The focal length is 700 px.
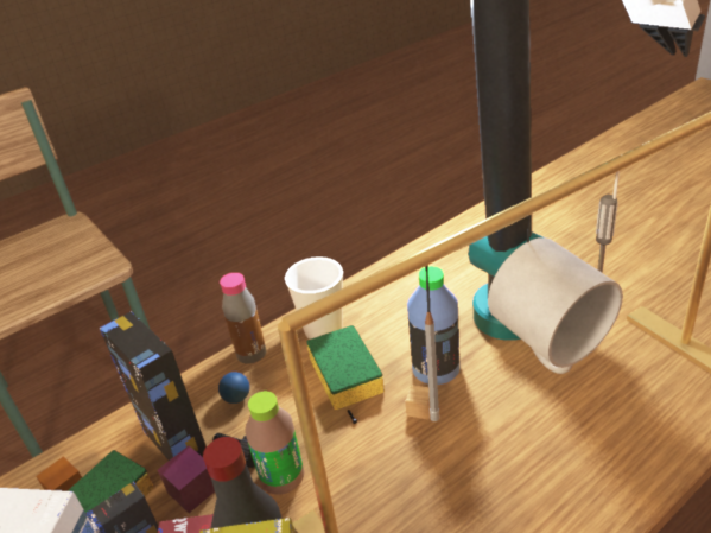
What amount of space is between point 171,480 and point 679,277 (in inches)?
29.43

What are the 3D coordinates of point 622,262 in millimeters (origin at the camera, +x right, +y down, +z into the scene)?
(405, -5, 1054)

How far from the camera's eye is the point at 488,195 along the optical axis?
841 millimetres

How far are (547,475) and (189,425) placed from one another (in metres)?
0.41

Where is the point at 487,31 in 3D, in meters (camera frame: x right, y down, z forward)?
(0.133, -0.237, 0.701)

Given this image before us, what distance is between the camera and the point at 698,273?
2.706 ft

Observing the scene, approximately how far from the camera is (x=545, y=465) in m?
0.78

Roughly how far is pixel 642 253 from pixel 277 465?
65.1 centimetres

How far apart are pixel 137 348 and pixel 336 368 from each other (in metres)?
0.26

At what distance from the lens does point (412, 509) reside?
2.491ft

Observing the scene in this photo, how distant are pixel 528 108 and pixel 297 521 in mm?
510

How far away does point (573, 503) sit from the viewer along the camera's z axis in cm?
74.2

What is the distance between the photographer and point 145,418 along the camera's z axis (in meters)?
0.83

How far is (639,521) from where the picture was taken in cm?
71.8

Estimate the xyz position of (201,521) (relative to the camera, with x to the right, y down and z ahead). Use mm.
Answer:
(-149, 247, 687)

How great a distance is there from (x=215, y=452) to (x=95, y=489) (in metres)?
0.30

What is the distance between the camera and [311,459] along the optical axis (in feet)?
1.92

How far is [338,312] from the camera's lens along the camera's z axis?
968 millimetres
